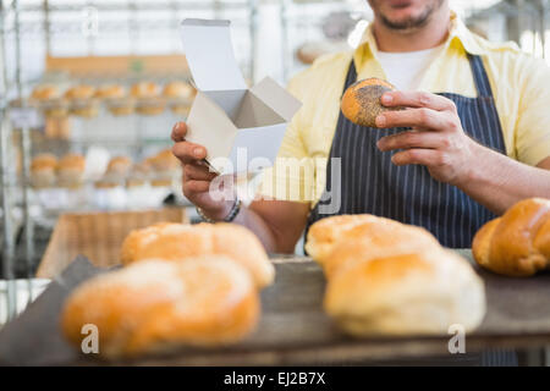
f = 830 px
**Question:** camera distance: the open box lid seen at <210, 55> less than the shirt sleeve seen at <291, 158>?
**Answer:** yes

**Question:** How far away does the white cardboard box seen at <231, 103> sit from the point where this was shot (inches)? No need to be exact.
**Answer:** 40

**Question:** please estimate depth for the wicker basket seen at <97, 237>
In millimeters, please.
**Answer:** 2148

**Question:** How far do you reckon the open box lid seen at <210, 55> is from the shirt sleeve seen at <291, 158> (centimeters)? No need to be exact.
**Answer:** 40

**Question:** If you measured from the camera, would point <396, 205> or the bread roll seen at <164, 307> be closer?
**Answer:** bread roll seen at <164, 307>

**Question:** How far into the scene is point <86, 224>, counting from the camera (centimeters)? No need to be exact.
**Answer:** 213

